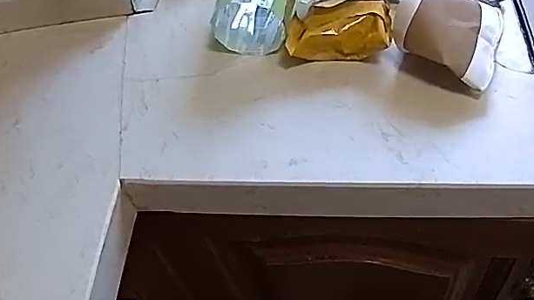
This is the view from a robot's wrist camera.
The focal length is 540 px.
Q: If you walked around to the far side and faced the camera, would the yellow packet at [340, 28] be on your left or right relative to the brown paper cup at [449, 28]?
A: Right.
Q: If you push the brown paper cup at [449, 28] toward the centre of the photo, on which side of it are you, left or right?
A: Right.
